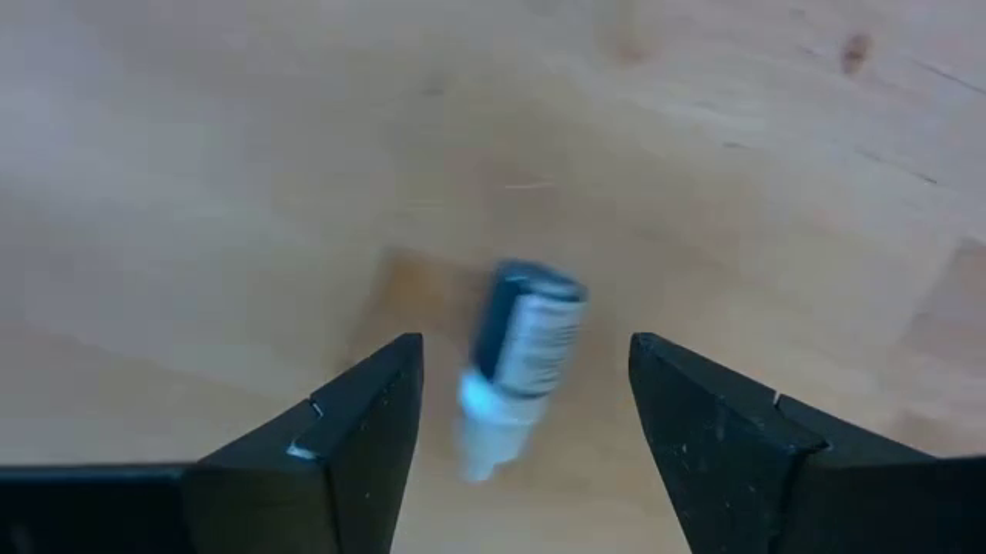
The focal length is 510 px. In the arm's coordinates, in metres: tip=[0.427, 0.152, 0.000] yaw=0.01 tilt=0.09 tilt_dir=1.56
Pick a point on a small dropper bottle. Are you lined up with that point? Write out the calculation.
Small dropper bottle: at (526, 327)
Spot straight below the gripper: (538, 360)
Error right in the image: about -0.004 m
Error up in the image: about 0.011 m
Image right, in the arm's axes = (cos(yaw), sin(yaw)) = (cos(0.01), sin(0.01)) = (1.000, 0.010)
Image up, in the arm's axes = (-sin(yaw), cos(yaw)) = (-0.010, 1.000)
Move = error right * image right + error up * image up = -0.004 * (1.000, 0.010) + 0.011 * (-0.010, 1.000) = (-0.004, 0.011) m
Target = tip + move = (0.427, 0.152) + (-0.004, 0.011) = (0.423, 0.163) m
Distance to move = sqrt((-0.004)^2 + 0.011^2) = 0.012 m
Lined up (within 0.02 m)? 0.012 < 0.02, so yes
